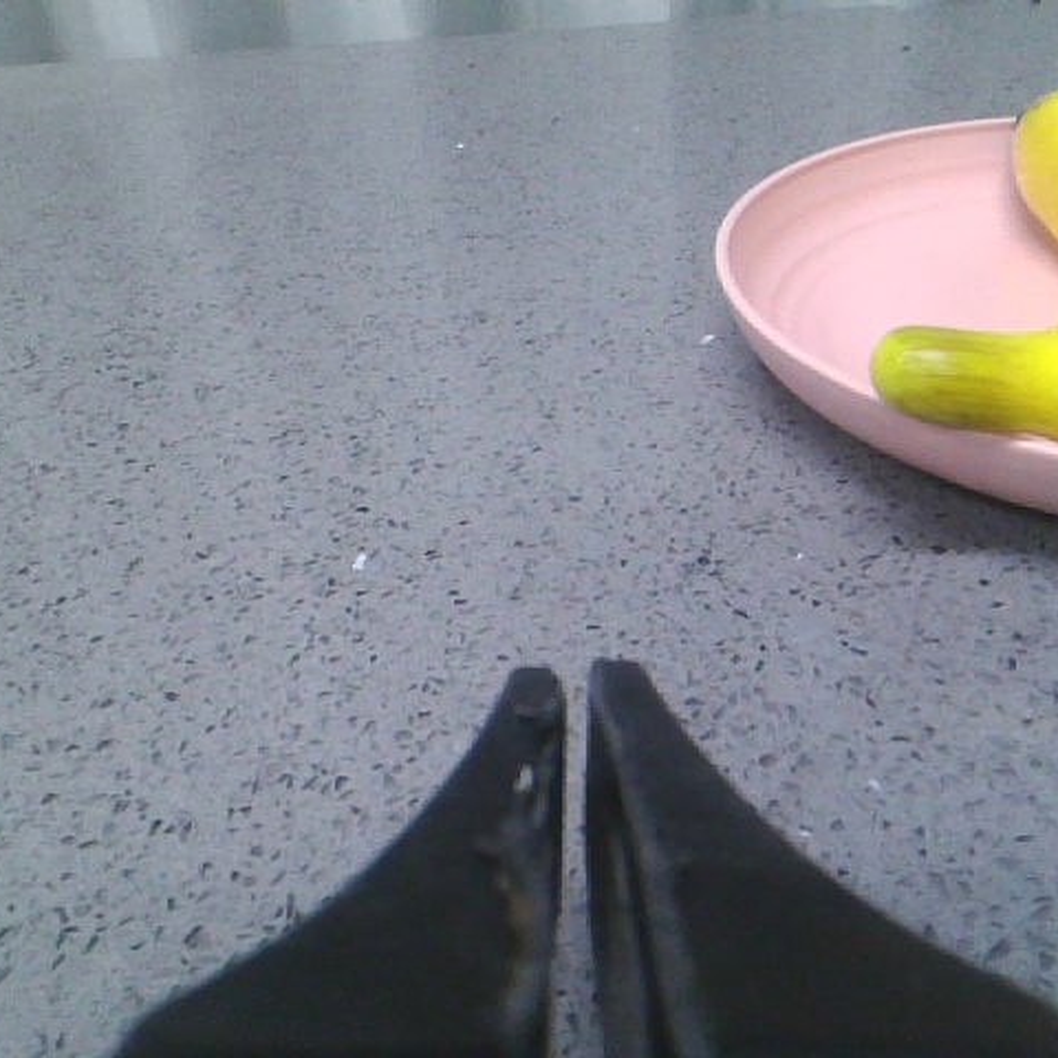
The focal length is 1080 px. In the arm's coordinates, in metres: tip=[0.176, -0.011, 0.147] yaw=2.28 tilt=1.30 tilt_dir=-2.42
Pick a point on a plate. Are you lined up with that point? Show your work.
Plate: pixel (858, 256)
Going straight down, the gripper lands at: (565, 997)
Offset right in the picture ≈ 0.083 m
Offset up in the picture ≈ 0.219 m
Picture right, in the arm's axes = (cos(yaw), sin(yaw)) = (cos(2.28), sin(2.28)) = (-0.651, 0.759)
Picture up, in the arm's axes = (-sin(yaw), cos(yaw)) = (-0.759, -0.651)
Move = offset right × picture right + offset up × picture up = 0.083 × (-0.651, 0.759) + 0.219 × (-0.759, -0.651) = (-0.220, -0.080) m
Goal = tip + move = (0.176, -0.011) + (-0.220, -0.080) = (-0.044, -0.091) m
Distance to move = √((-0.220)² + (-0.080)²) = 0.234 m
Lined up (within 0.02 m)? 0.234 ≥ 0.02, so no
